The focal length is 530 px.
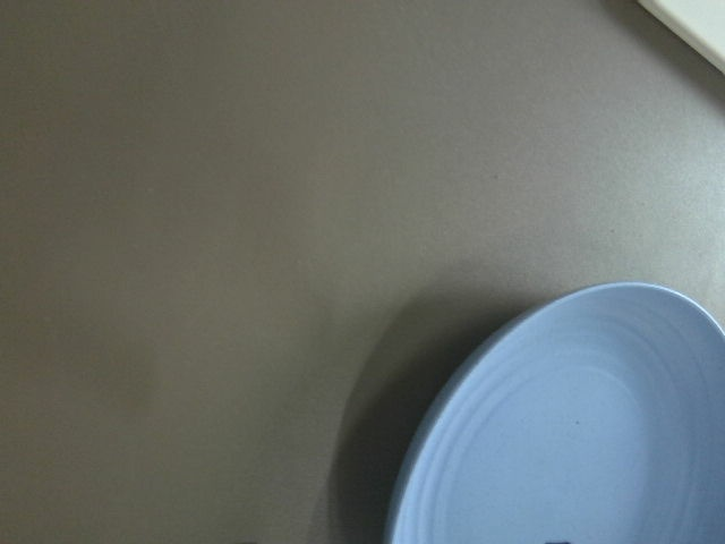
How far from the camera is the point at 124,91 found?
0.170 meters

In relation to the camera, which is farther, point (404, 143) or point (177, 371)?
point (404, 143)

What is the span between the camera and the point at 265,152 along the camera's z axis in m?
0.192

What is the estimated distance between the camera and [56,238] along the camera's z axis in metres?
0.168

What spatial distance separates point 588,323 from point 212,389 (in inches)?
6.83

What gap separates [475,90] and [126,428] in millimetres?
191

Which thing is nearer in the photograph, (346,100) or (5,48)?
(5,48)

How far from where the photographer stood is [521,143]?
238mm

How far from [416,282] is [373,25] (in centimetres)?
10.3

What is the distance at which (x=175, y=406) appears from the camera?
19.0 cm

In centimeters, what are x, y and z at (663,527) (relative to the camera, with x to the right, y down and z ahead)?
(17.4, 14.6, 30.3)

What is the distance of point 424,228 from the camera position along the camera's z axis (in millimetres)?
223

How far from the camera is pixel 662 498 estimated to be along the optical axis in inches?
11.86

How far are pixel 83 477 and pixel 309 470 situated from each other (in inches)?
3.26

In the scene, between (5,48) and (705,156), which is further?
(705,156)

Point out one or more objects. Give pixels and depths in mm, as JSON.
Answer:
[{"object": "round blue plate", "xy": [566, 442], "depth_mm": 268}]

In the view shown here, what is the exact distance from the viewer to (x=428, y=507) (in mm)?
234

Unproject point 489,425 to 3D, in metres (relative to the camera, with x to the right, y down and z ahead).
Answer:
(0.059, 0.069, 0.243)
